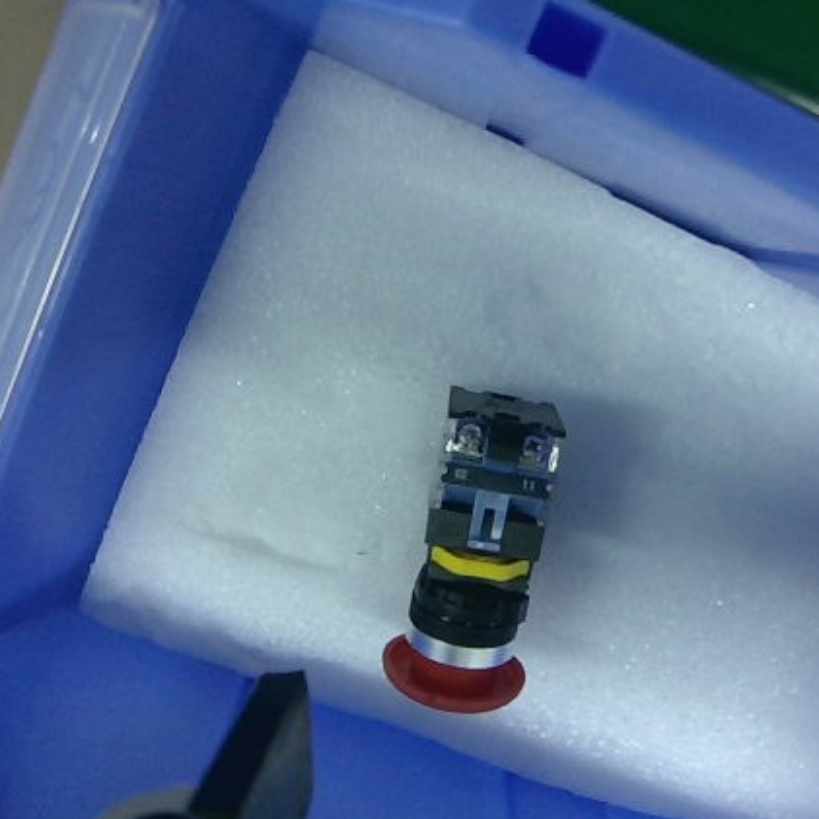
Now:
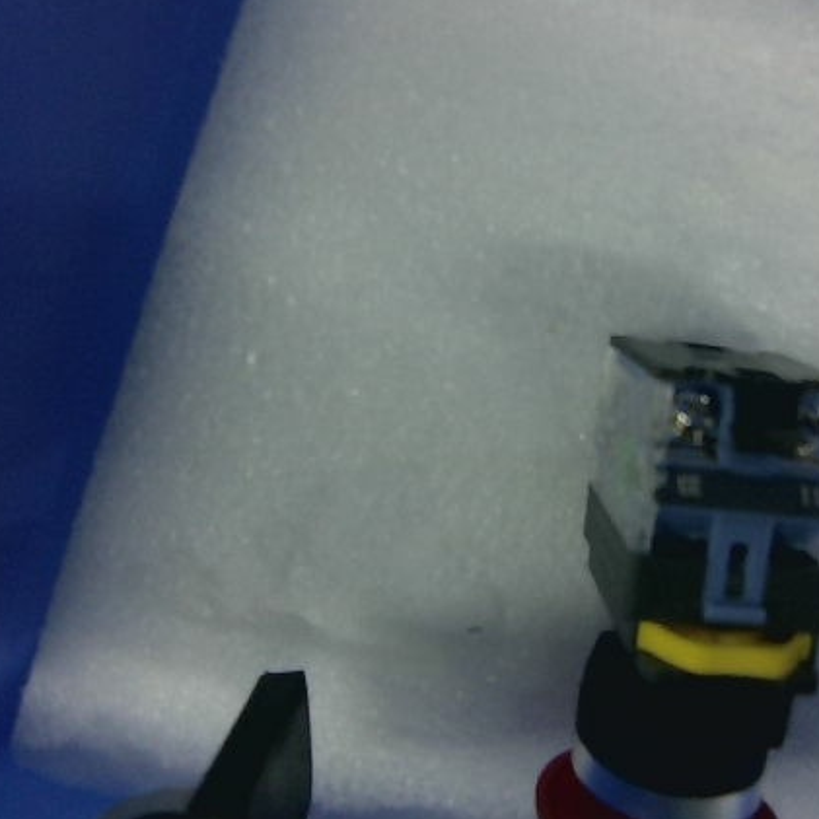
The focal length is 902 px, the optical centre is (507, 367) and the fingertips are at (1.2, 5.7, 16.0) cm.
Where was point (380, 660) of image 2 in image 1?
[304, 567]
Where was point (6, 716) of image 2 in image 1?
[80, 580]
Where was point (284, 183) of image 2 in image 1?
[266, 284]
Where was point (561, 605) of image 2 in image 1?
[415, 541]
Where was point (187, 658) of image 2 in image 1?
[189, 555]
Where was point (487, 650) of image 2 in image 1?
[369, 566]
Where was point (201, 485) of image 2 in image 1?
[204, 454]
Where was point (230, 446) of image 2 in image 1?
[222, 432]
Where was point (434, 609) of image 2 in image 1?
[338, 539]
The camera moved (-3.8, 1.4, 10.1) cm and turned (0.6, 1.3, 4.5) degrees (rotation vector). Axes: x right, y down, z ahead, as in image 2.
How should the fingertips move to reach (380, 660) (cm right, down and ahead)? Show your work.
Same point in image 1: (304, 567)
Lens distortion: small
Corrected for the turn = (304, 567) rotated by (-0.6, -1.3, -4.5) degrees = (299, 594)
Parallax in x = 299 - 380 = -81 px
Pixels from centre = 299 - 507 = -208 px
Depth = (focal length * move right - pixels from centre * move ahead) / parallax = (902 * (-3.8) - (-208) * 10.1) / (-81) = (-3427.6 - (-2100.8)) / (-81) = -1326.8 / (-81) = 16.4 cm
Right of the camera = (x - centre x) * depth / focal length = (380 - 507) * 16.4 / 902 = -2.3 cm
Down from the camera = (y - centre y) * depth / focal length = (660 - 367) * 16.4 / 902 = 5.3 cm
Offset = (right, down, depth) - fingertips = (-2.3, 5.3, 16.4) - (1.2, 5.7, 16.0) = (-3.5, -0.4, 0.4) cm
Between the fingers? maybe
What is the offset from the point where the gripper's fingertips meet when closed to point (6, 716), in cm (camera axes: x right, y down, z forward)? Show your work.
Same point in image 1: (80, 580)
Lens distortion: small
Corrected for the turn = (80, 580) rotated by (-0.6, -1.3, -4.5) degrees = (72, 627)
Parallax in y = 627 - 716 = -89 px
Pixels from centre = 627 - 367 = 260 px
Depth = (focal length * move down - pixels from centre * move ahead) / parallax = (902 * 1.4 - 260 * 10.1) / (-89) = (1262.8 - 2626) / (-89) = -1363.2 / (-89) = 15.3 cm
Right of the camera = (x - centre x) * depth / focal length = (6 - 507) * 15.3 / 902 = -8.5 cm
Down from the camera = (y - centre y) * depth / focal length = (716 - 367) * 15.3 / 902 = 5.9 cm
Offset = (right, down, depth) - fingertips = (-8.5, 5.9, 15.3) - (1.2, 5.7, 16.0) = (-9.7, 0.2, -0.7) cm
Between the fingers? no
